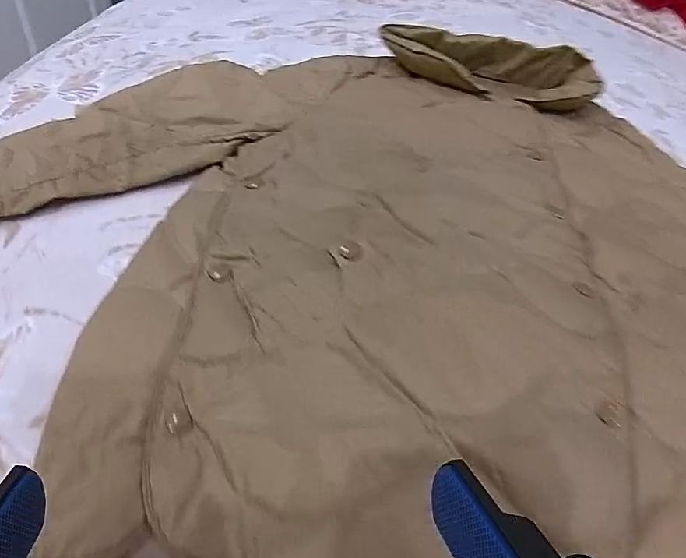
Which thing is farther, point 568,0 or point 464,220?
point 568,0

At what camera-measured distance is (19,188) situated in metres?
0.33

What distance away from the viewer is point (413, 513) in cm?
17.3

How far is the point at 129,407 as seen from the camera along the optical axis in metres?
0.21

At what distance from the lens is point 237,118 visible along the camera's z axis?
1.287ft

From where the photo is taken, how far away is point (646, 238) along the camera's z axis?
327mm

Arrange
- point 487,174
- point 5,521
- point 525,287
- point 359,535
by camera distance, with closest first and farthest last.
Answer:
1. point 5,521
2. point 359,535
3. point 525,287
4. point 487,174

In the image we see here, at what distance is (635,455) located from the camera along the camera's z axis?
19.4cm

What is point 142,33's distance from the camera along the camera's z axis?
625 mm

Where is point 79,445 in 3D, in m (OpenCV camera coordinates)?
(-0.122, 0.077, 0.192)

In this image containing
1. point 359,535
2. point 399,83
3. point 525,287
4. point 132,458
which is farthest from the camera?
point 399,83

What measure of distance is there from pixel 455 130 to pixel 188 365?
299 mm

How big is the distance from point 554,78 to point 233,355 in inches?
19.38

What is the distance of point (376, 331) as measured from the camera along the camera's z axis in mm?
237

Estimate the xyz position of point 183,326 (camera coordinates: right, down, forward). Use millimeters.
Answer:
(-82, 24, 240)

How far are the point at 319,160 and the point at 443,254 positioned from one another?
126mm

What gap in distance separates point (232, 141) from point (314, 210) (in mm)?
118

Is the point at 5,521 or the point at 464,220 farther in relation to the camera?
the point at 464,220

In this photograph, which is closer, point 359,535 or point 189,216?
point 359,535

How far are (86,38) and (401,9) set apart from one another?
52.4 cm

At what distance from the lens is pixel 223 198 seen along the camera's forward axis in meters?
0.32

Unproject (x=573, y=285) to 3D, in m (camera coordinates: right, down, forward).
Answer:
(0.141, 0.000, 0.269)

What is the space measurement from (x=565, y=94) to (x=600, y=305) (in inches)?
11.35
